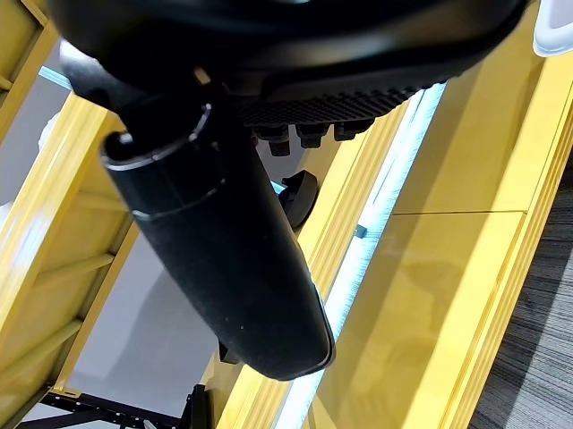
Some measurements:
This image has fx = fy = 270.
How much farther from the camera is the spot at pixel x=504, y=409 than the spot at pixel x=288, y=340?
19.9 in.
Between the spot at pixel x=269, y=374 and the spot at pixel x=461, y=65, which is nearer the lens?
The spot at pixel x=461, y=65.
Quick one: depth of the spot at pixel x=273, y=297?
2.5 in.
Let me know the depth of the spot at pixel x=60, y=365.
28.7 in.
